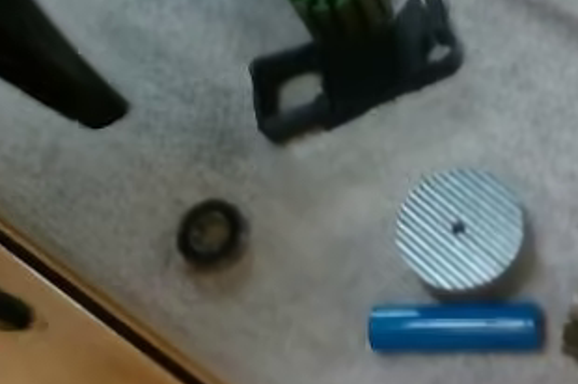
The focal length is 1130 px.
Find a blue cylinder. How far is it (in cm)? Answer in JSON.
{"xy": [511, 325], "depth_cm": 42.0}
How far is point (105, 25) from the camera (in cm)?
56.1
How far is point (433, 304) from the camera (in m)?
0.437
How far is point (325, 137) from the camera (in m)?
0.493
